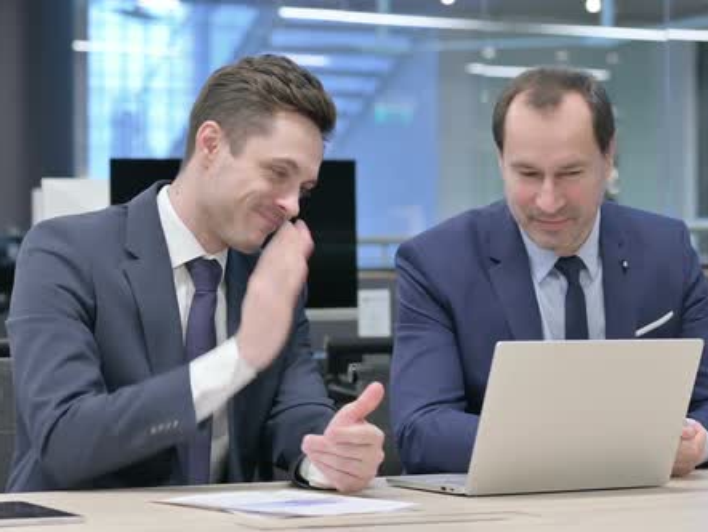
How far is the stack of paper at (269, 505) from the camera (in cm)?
202.3
